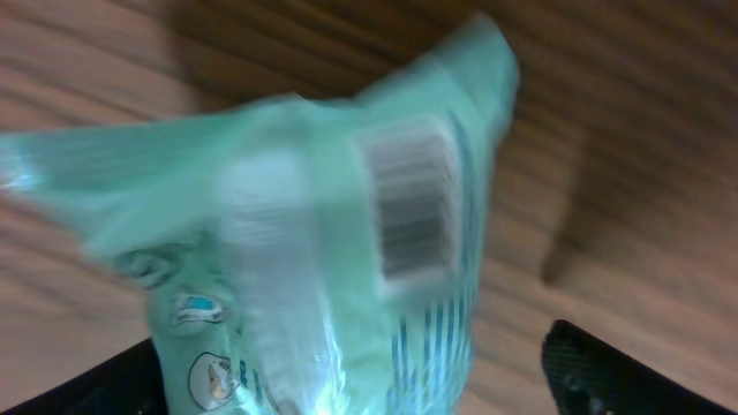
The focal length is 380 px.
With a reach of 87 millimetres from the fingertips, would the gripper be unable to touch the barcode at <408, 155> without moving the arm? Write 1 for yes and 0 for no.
0
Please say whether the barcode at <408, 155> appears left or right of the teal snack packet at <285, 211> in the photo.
right
